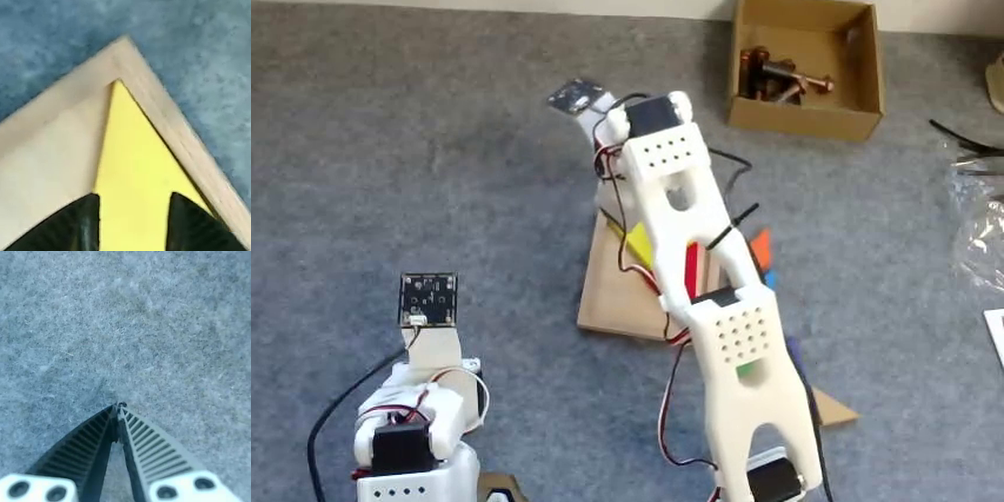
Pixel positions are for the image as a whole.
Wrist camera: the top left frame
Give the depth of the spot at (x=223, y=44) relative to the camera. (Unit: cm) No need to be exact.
The spot at (x=223, y=44) sits about 14 cm away.
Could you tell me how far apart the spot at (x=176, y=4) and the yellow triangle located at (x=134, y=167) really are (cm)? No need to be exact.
Best guess: 6 cm.
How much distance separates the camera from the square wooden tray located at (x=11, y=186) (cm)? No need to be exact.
The depth is 16 cm.
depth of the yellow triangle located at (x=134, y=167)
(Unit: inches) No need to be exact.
It's about 6 in away.
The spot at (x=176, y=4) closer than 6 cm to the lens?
no
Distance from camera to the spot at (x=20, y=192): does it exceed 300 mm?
no
